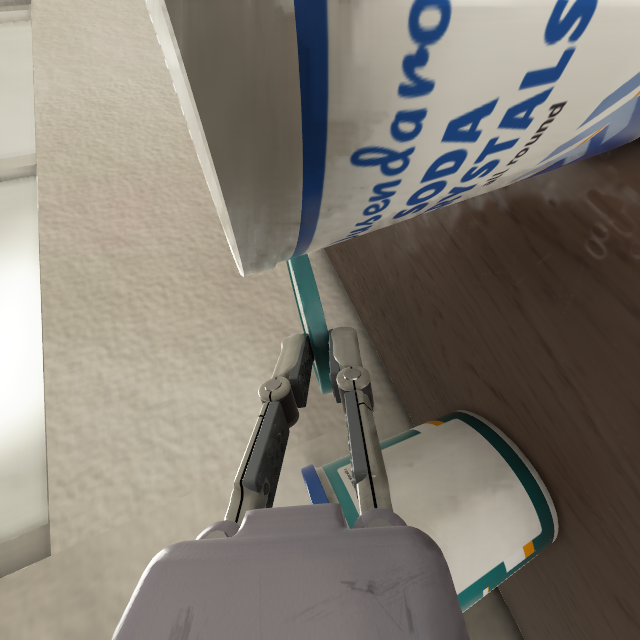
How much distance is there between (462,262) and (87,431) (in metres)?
0.371

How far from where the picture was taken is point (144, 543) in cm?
25.7

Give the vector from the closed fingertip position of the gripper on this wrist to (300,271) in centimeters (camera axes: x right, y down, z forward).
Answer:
(-0.9, -4.2, 0.8)

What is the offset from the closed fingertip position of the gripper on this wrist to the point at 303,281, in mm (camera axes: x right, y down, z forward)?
(-8, -37, 7)

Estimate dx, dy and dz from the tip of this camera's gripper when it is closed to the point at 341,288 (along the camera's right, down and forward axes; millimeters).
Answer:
(29, -61, 256)

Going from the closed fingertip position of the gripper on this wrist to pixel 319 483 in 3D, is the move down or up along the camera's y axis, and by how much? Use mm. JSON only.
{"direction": "down", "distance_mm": 77}

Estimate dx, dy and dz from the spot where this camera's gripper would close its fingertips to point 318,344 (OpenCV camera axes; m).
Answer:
(-0.001, -0.007, 0.009)

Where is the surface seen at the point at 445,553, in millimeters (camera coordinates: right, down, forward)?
(64, 119, 147)

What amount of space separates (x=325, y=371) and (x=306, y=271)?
51 millimetres

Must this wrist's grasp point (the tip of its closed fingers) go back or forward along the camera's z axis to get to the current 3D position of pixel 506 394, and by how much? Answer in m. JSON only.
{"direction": "forward", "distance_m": 0.045}

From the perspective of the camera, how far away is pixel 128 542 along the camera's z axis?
25.6 centimetres

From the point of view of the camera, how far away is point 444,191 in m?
0.061

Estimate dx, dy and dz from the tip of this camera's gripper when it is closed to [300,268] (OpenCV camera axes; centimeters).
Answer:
(-0.9, -4.3, 0.8)

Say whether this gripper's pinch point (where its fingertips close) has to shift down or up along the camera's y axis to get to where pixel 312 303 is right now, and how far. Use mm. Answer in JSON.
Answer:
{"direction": "up", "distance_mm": 27}

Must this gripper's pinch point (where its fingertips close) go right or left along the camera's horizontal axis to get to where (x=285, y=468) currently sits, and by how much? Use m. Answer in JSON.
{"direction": "left", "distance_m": 0.034}

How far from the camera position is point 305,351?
129mm

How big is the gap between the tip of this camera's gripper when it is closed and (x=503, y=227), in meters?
0.110

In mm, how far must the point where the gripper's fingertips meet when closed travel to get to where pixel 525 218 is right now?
111

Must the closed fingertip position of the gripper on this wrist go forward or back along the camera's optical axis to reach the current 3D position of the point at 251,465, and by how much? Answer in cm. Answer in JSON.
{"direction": "back", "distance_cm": 5.1}
